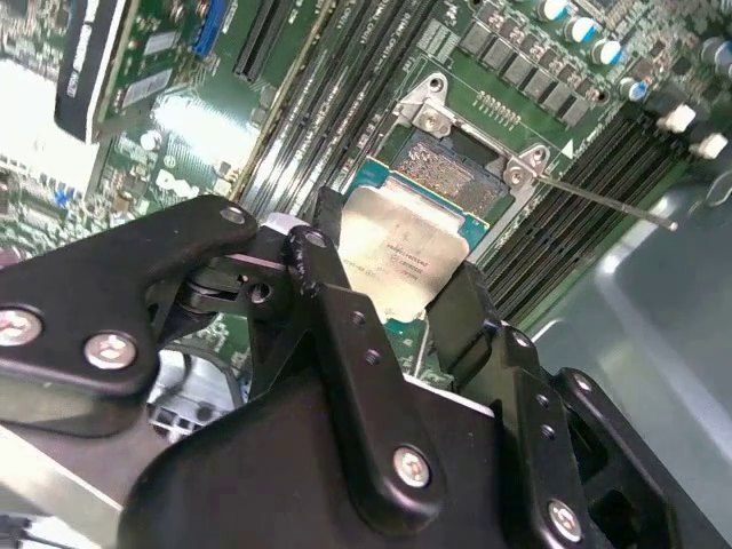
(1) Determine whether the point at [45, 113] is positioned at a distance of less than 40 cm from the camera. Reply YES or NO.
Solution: YES
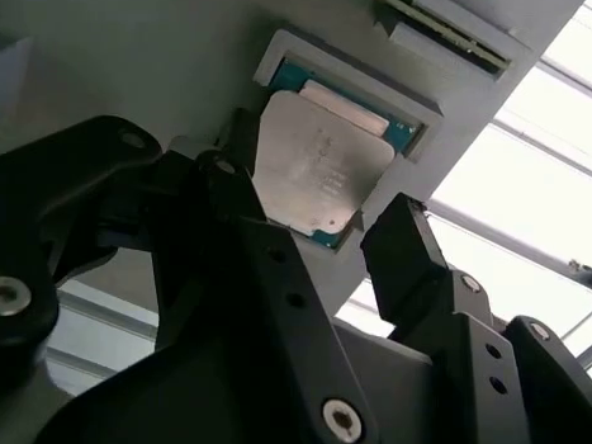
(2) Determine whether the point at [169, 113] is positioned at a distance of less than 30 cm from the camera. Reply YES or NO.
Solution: YES
